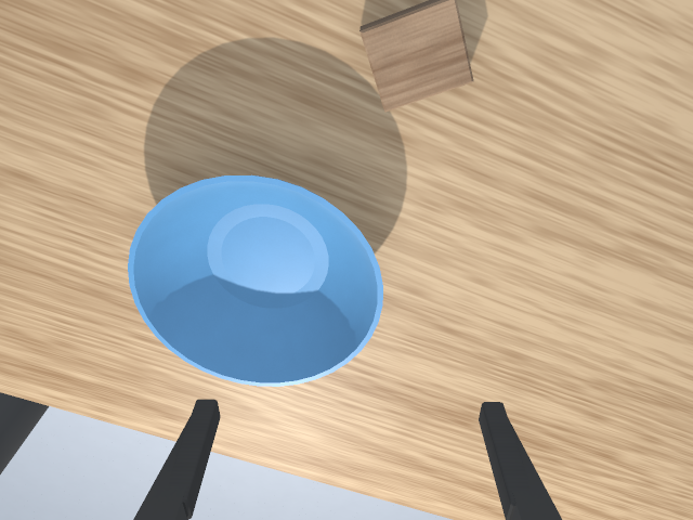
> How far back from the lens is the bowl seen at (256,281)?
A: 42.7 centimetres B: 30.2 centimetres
B
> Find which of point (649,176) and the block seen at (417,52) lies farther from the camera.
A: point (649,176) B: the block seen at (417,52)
A
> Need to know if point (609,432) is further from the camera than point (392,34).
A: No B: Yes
B
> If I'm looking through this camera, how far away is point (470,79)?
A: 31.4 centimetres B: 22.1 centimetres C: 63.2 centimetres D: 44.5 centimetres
B
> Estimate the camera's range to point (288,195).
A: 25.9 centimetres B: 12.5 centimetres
A
